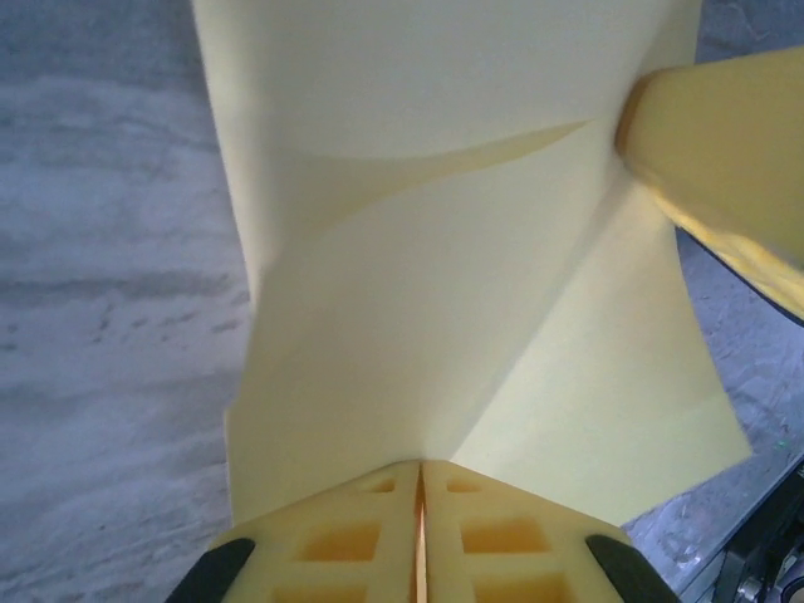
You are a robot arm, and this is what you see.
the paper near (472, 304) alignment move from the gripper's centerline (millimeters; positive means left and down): -10, -34
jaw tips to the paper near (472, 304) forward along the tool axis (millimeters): 10
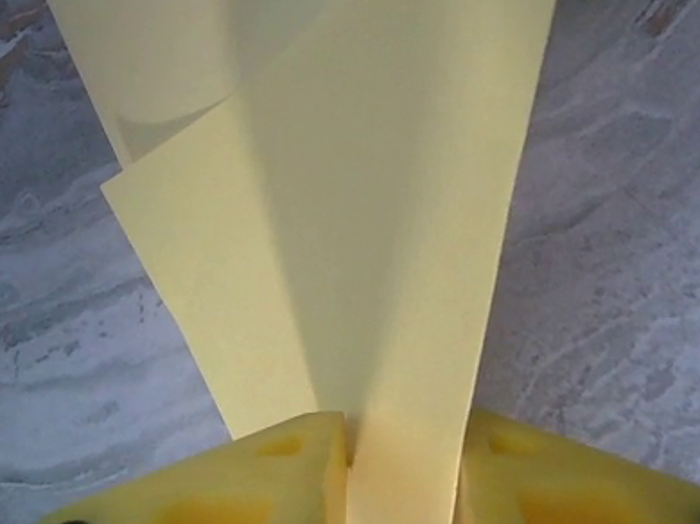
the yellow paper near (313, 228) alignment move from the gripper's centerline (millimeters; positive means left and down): 12, -17
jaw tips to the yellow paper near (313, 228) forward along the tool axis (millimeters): 29
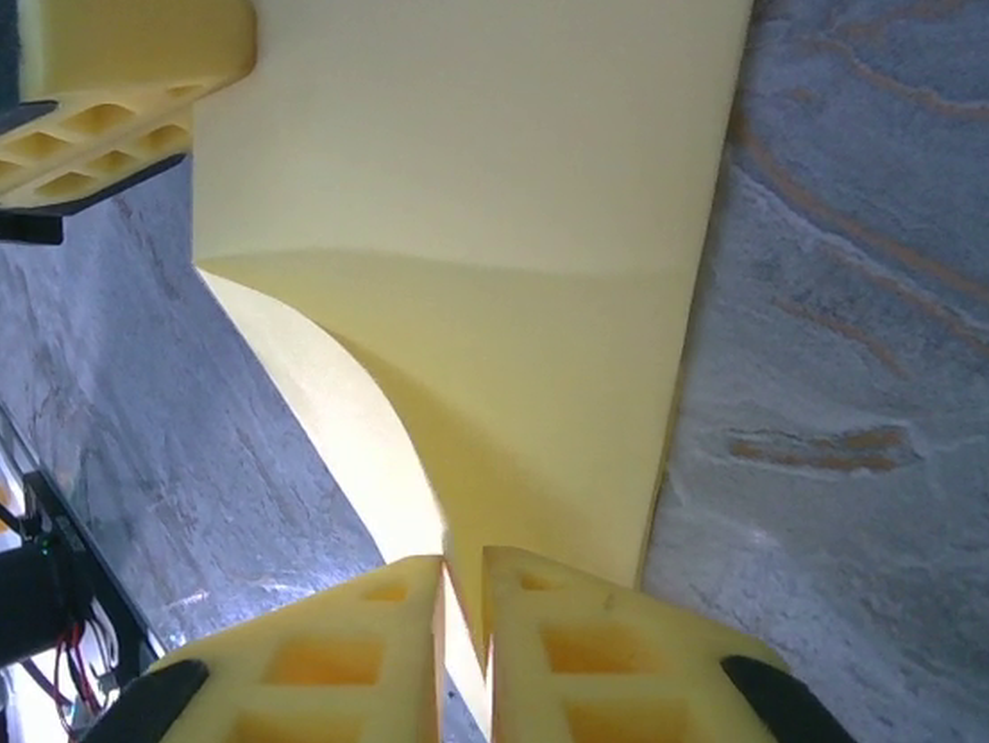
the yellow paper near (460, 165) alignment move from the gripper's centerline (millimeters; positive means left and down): 0, -44
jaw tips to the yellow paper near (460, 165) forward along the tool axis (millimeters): 52
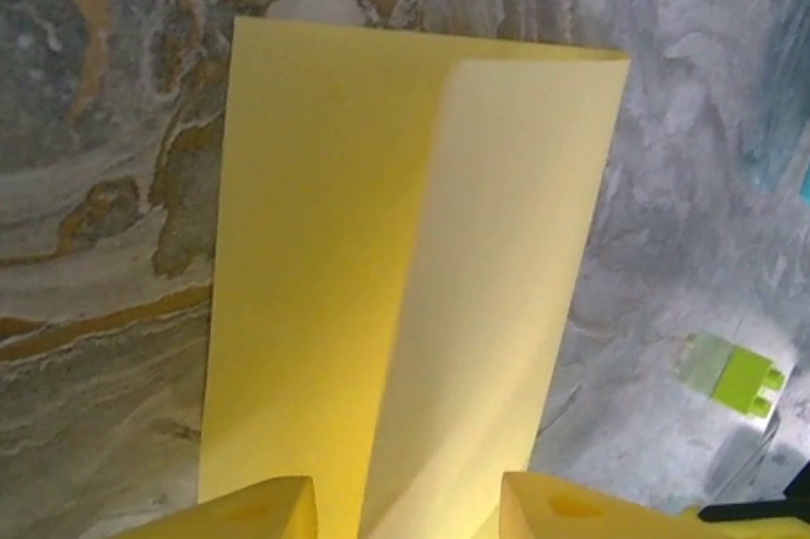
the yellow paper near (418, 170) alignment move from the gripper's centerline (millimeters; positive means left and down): -2, -37
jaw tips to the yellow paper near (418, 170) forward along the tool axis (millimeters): 31
